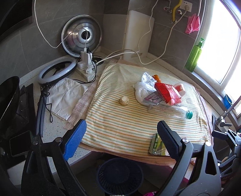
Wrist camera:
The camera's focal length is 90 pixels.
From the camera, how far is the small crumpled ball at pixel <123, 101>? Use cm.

33 cm.

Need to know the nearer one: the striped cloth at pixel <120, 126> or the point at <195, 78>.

The striped cloth at pixel <120, 126>.

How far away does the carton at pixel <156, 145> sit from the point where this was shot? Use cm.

21 cm.

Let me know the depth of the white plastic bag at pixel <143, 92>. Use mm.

352 mm.

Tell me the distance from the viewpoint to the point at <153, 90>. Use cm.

37 cm.

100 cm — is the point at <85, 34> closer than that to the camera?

Yes.

